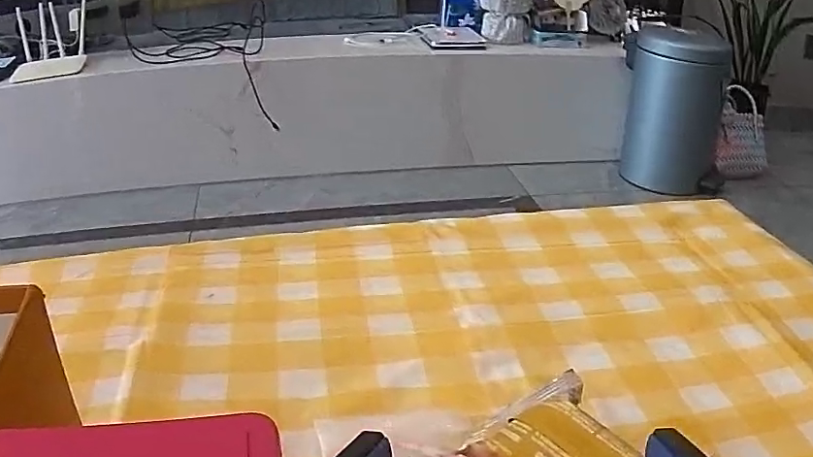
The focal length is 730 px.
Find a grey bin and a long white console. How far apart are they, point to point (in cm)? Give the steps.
Grey bin: at (677, 65), depth ≈ 157.5 cm
Long white console: at (354, 109), depth ≈ 158.6 cm
Offset across the image ≈ 73.7 cm
Depth offset = 158.6 - 157.5 = 1.1 cm
Distance = sqrt(offset across the image^2 + depth offset^2) = sqrt(73.7^2 + 1.1^2) = 73.7 cm
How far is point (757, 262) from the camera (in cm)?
59.0
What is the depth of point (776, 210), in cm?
170.2
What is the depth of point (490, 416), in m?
0.402
